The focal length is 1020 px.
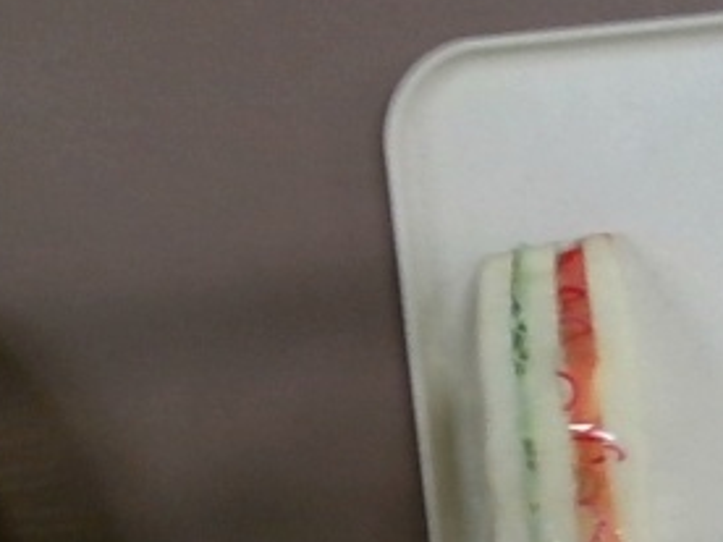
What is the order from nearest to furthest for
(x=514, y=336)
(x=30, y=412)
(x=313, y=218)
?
(x=514, y=336) < (x=313, y=218) < (x=30, y=412)

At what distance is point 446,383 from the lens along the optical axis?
1.244 ft

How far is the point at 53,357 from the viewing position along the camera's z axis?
1.328 feet

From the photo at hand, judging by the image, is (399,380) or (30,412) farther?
(30,412)

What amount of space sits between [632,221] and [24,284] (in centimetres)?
23.0

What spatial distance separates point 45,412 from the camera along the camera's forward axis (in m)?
0.41

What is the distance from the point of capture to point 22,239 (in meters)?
0.40

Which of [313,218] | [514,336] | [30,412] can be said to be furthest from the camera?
[30,412]

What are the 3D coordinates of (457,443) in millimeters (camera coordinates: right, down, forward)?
(37, 66, 381)

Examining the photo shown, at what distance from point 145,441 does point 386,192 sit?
13.7cm

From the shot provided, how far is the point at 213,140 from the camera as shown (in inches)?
15.08

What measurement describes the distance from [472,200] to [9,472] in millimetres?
214

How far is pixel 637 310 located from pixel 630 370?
0.121 ft

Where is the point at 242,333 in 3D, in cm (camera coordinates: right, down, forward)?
(-4.4, 2.4, 39.2)

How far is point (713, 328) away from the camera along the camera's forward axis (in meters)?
0.36

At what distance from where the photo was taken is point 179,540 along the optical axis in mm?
408

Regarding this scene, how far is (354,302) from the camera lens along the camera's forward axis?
38.3cm

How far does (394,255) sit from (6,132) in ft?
0.49

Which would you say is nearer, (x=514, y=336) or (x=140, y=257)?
(x=514, y=336)

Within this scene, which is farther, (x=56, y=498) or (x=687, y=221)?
(x=56, y=498)

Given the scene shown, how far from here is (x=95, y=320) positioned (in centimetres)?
40.0

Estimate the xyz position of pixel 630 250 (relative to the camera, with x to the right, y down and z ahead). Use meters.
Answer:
(0.097, -0.007, 0.361)

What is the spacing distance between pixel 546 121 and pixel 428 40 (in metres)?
0.05
